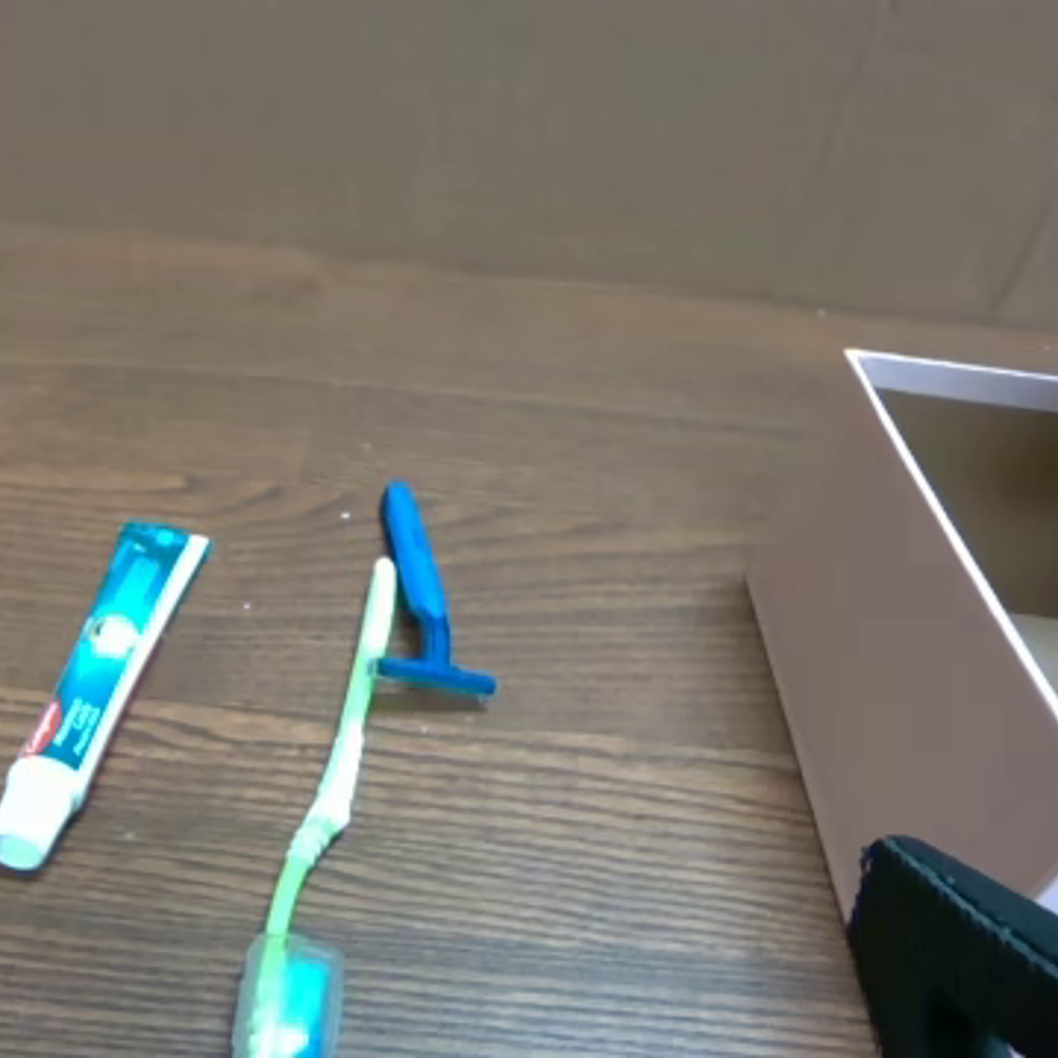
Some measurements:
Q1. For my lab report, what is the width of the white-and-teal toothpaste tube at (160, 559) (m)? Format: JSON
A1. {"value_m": 0.021}

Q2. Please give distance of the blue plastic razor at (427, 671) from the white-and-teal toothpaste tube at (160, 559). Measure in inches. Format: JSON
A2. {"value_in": 4.1}

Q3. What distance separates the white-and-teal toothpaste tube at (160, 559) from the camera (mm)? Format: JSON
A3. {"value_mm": 341}

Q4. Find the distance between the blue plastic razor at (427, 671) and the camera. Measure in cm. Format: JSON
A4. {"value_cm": 31.4}

